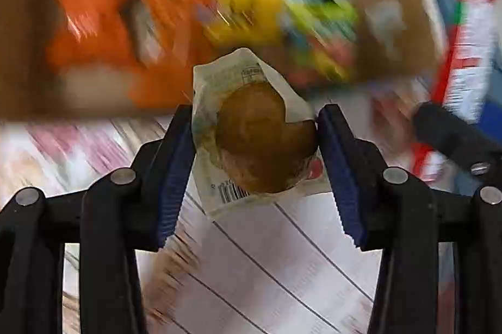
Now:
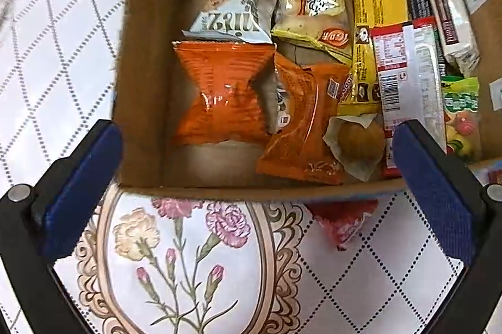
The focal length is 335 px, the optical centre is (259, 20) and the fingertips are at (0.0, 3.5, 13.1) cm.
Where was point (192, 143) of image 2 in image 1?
[64, 73]
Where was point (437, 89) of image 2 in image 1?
[306, 15]
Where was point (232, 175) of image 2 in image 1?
[103, 102]
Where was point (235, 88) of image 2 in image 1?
[103, 15]
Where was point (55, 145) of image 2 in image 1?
out of view
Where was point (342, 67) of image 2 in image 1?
out of view
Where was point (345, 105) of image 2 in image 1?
[215, 31]
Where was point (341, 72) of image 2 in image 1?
out of view
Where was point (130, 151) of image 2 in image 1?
out of view
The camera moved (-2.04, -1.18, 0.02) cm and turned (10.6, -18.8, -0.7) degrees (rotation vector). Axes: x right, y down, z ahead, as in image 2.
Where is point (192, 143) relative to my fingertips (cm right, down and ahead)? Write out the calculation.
In image 1: (64, 73)
Lens distortion: too large to triangulate
Depth by eye: about 26.7 cm
Right of the camera: about -5.6 cm
Down from the camera: about 10.4 cm
From the fingertips = (right, down, depth) - fingertips = (-5.6, 10.4, 26.7) - (0.0, 3.5, 13.1) = (-5.6, 6.9, 13.6) cm
If I closed now, would that point be between the fingertips? no
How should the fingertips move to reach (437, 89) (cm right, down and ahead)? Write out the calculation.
In image 1: (306, 15)
Lens distortion: too large to triangulate
Depth by eye: about 24.8 cm
Right of the camera: about 14.9 cm
Down from the camera: about 5.7 cm
From the fingertips = (right, down, depth) - fingertips = (14.9, 5.7, 24.8) - (0.0, 3.5, 13.1) = (14.9, 2.2, 11.7) cm
If I closed now, would that point be between the fingertips? no
